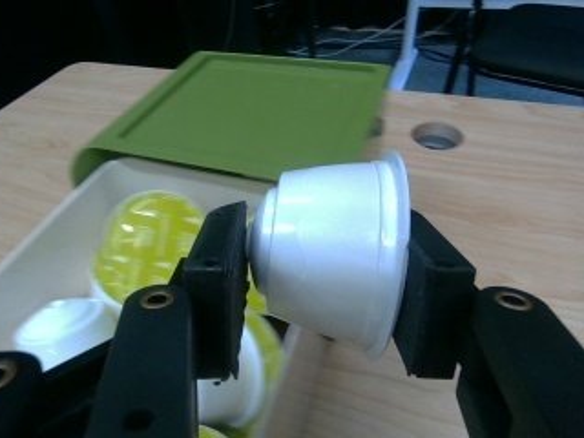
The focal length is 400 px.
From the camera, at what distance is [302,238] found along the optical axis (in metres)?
0.08

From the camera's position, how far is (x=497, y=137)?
398mm

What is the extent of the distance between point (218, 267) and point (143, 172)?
0.16 meters

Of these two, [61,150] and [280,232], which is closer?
[280,232]

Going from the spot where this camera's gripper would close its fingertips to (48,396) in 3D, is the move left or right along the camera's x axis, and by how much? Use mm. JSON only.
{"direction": "left", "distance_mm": 40}

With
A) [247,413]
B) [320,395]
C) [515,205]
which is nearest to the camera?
[247,413]

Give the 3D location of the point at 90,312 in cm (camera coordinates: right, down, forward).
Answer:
(-9.2, 4.3, 17.5)

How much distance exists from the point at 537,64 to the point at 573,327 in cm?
78.8

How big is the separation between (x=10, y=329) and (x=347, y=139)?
179 millimetres

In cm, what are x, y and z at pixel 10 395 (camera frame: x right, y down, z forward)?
(-3.7, 2.3, 4.9)

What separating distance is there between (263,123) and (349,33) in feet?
6.80

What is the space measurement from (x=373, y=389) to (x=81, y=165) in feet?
0.68

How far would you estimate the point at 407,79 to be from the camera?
1.72 meters

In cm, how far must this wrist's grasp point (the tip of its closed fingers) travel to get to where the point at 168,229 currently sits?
10.8

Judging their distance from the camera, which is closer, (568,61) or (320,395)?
(320,395)

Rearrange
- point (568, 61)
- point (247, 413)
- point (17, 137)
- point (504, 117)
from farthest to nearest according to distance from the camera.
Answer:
point (568, 61)
point (17, 137)
point (504, 117)
point (247, 413)

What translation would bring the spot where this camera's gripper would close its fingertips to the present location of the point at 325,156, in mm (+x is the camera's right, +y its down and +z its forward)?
(13, -36, 73)

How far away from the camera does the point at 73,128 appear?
46.7cm

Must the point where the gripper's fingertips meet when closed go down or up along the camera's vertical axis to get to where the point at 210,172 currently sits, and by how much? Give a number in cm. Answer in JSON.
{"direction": "up", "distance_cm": 3.0}

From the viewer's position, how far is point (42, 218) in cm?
35.6

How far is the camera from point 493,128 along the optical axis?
0.41m

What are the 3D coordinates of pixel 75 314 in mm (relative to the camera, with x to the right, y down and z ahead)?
(-97, 43, 172)

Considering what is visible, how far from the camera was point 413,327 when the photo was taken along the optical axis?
77 millimetres

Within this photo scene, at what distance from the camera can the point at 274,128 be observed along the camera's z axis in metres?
0.21

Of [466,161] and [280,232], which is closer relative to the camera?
[280,232]

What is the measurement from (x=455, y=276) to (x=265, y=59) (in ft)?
0.76

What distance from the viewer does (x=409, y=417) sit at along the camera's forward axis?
8.80 inches
